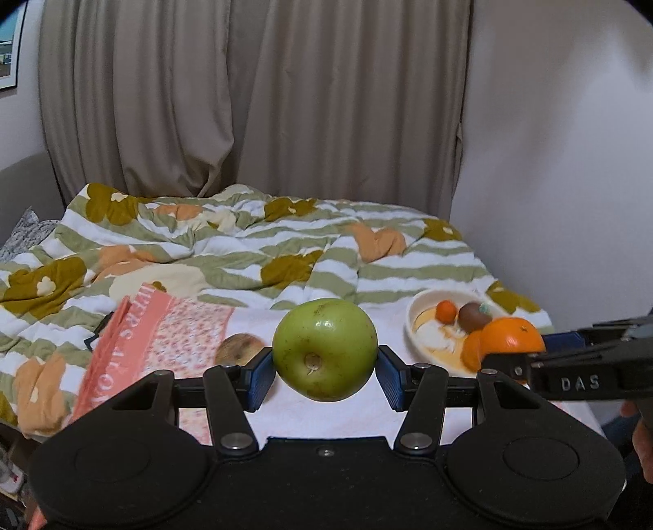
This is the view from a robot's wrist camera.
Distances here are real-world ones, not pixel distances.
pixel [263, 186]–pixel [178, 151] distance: 18.0 in
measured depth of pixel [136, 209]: 36.1 in
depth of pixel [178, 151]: 46.4 in
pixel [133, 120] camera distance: 40.0 in
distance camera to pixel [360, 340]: 5.1 in
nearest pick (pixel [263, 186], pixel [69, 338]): Pixel [69, 338]
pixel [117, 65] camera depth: 33.0 in
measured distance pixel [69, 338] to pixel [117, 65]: 46.5 in
